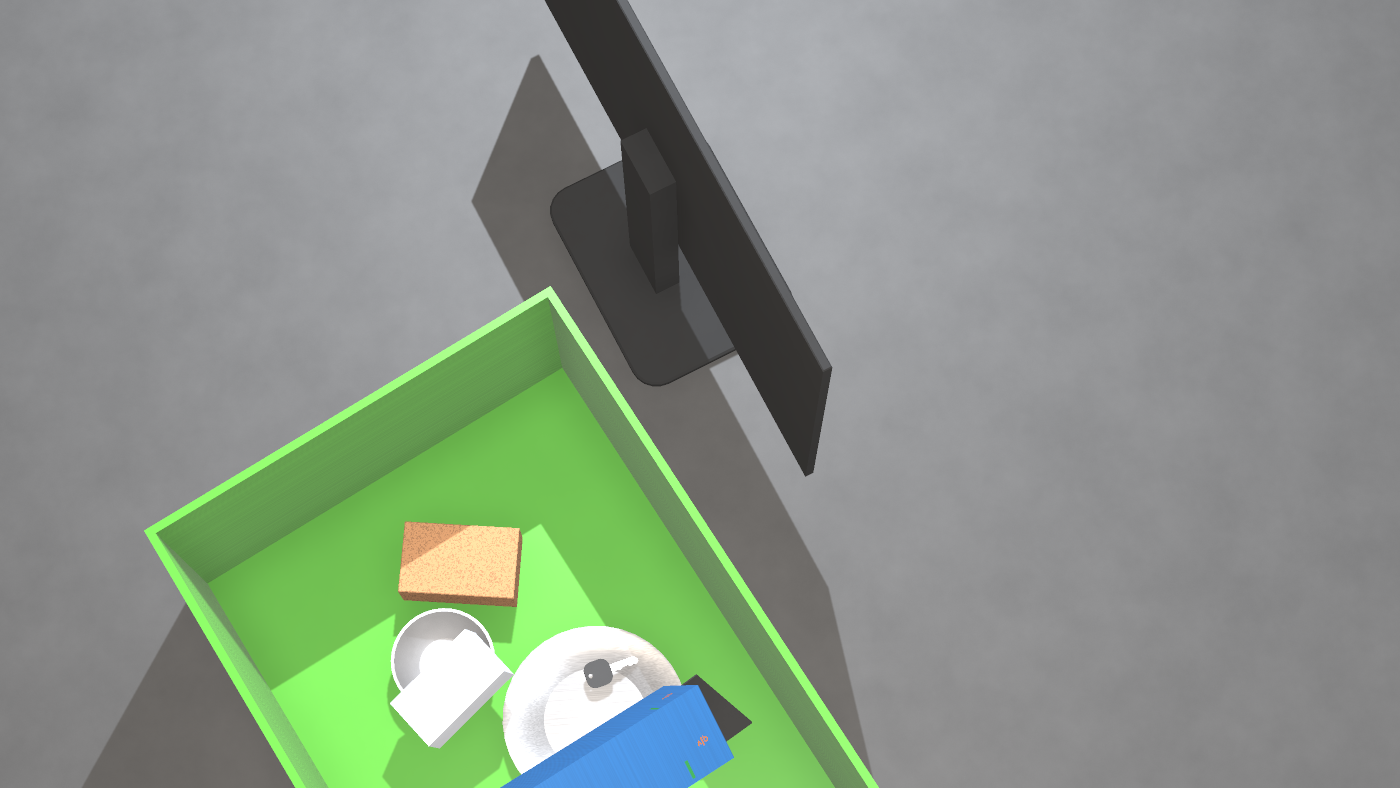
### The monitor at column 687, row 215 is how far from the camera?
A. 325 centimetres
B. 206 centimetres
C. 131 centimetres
B.

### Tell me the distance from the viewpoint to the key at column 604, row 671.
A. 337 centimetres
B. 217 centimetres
B.

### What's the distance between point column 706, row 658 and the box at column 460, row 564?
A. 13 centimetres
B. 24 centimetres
B.

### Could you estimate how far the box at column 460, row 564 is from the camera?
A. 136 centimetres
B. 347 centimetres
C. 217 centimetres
C.

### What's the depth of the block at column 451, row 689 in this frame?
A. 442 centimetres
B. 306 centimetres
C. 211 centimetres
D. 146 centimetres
C.

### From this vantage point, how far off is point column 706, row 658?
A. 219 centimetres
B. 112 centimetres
A.

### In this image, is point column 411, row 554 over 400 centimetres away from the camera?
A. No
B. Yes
A.

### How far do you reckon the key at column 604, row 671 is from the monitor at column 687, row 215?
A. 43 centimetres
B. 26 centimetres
A.

